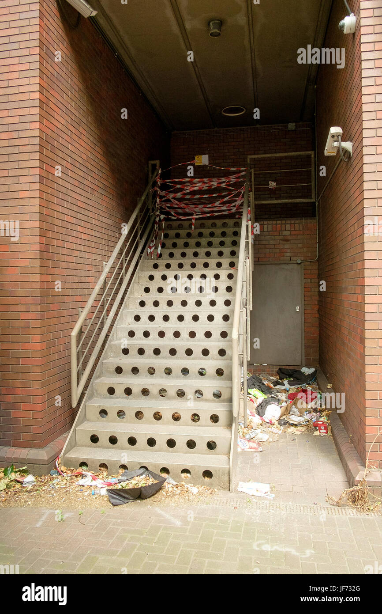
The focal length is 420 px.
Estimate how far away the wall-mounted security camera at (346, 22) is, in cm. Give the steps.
Opposite edges: (351, 13), (351, 34)
Real size ≈ 18.7 cm
Apparent size = 34 - 13 = 21 px
Depth = focal length * real size / apparent size = 420 * 18.7 / 21 = 374.0 cm
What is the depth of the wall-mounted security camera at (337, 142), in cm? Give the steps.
Opposite edges: (341, 128), (341, 158)
Real size ≈ 31.5 cm
Apparent size = 158 - 128 = 30 px
Depth = focal length * real size / apparent size = 420 * 31.5 / 30 = 441.0 cm
